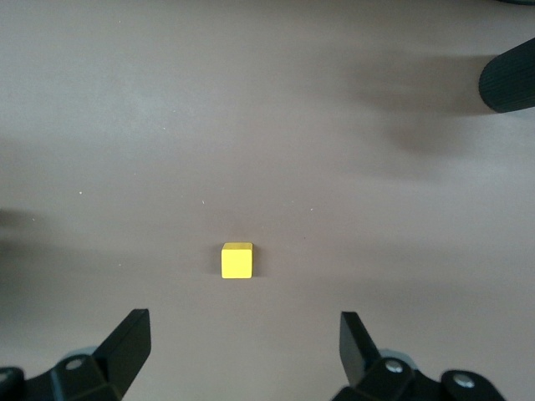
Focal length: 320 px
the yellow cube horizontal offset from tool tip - left by 3.9 cm
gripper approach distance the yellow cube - 35.8 cm
